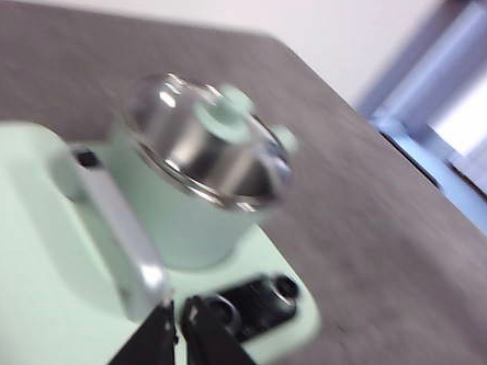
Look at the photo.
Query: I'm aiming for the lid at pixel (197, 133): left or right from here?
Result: My answer: right.
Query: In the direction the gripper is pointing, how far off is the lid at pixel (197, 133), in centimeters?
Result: Approx. 30.9 centimeters.
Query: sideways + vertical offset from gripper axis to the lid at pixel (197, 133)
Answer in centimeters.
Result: Shift 1.4 centimeters right and 2.8 centimeters down.
